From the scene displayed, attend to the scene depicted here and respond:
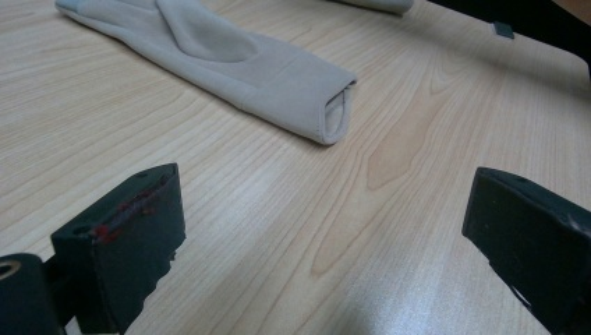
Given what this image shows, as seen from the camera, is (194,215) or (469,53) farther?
(469,53)

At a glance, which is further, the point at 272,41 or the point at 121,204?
the point at 272,41

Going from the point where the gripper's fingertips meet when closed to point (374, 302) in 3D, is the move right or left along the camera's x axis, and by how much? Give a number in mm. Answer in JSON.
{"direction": "right", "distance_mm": 21}

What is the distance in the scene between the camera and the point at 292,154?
0.560 ft

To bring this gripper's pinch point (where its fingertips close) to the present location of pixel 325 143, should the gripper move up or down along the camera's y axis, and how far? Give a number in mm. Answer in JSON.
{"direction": "up", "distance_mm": 21}

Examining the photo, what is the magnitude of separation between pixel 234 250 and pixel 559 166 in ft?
0.729

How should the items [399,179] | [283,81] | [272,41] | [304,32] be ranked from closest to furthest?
[399,179]
[283,81]
[272,41]
[304,32]

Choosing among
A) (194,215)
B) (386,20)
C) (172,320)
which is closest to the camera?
(172,320)

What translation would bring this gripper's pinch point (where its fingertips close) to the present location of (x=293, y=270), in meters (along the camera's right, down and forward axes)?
(-0.011, 0.036, 0.012)

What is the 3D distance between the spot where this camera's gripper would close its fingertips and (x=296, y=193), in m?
0.041

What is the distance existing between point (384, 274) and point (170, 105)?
15.0cm

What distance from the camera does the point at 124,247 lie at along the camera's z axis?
0.064 m

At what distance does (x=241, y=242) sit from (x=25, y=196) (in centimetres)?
9.4

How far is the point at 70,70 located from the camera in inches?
7.51

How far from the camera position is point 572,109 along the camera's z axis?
26.2cm

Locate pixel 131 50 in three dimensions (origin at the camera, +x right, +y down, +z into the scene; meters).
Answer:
(-0.118, -0.084, 0.217)

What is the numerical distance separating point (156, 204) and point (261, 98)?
13.5 centimetres

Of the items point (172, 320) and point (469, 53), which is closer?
point (172, 320)

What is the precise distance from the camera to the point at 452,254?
142mm

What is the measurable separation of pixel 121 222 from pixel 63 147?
118mm

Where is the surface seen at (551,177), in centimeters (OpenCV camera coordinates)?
(16.6, 0.7, 19.3)

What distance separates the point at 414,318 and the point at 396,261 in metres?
0.024

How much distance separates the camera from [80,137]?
0.506 feet

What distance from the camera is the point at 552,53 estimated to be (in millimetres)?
339

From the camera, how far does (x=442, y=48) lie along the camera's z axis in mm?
309

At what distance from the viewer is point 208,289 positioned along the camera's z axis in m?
0.114

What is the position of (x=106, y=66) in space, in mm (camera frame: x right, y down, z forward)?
(-125, -67, 200)
